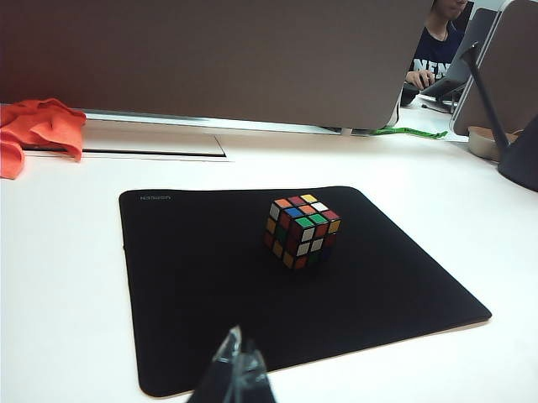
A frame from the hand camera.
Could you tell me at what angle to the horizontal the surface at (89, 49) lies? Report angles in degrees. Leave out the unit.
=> 89
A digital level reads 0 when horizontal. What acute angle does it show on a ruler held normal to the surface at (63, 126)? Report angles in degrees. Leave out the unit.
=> 75
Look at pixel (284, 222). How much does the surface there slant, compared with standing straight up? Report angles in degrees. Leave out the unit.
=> 3
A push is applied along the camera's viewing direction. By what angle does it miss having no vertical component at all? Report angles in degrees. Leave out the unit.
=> 29
